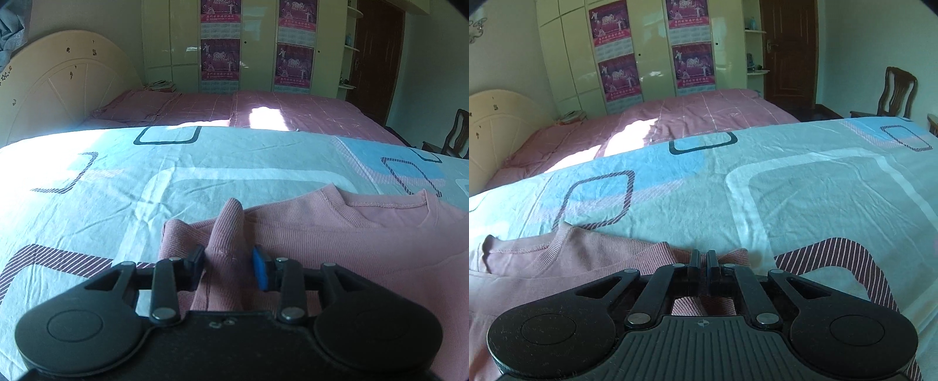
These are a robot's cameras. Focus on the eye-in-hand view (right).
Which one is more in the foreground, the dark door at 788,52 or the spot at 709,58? the spot at 709,58
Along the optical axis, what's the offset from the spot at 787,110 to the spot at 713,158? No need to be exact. about -2.3 m
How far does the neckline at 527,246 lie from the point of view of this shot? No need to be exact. about 0.2 m
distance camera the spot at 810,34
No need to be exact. about 2.0 m
